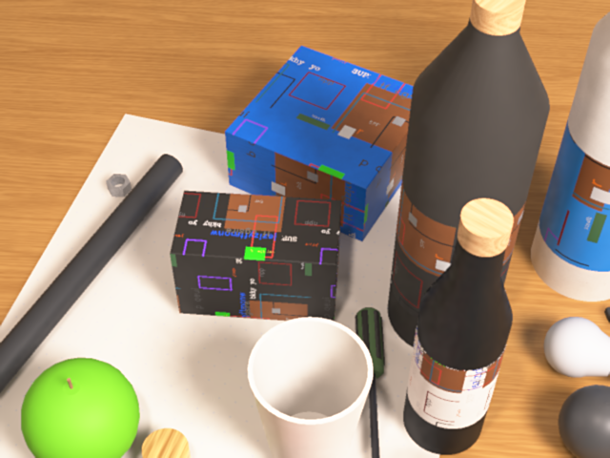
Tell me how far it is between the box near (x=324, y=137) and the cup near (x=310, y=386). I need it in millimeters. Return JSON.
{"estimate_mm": 228}
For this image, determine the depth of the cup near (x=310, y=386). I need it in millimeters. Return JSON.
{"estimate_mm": 719}
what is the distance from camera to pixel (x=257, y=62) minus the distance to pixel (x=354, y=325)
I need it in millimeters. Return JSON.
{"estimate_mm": 215}
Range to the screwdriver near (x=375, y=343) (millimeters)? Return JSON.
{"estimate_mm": 760}
